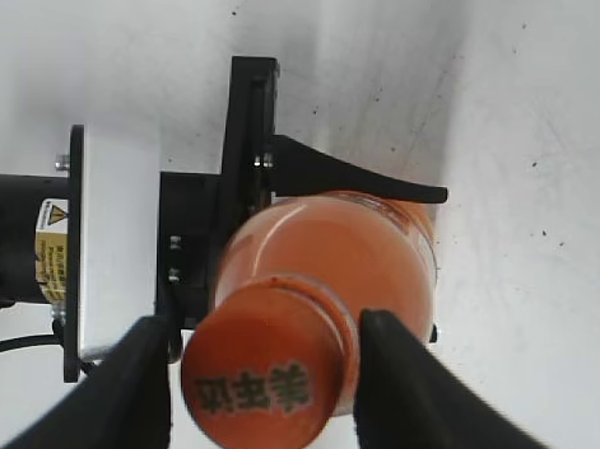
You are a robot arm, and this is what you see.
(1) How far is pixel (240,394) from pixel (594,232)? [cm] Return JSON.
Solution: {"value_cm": 26.8}
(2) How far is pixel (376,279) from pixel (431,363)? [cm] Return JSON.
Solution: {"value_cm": 4.9}
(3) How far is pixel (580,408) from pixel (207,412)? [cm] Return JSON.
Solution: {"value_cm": 28.8}
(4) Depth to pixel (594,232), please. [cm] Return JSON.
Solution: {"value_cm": 32.2}
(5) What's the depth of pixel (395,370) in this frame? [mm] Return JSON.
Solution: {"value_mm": 94}
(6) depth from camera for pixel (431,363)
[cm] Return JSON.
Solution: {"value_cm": 9.8}
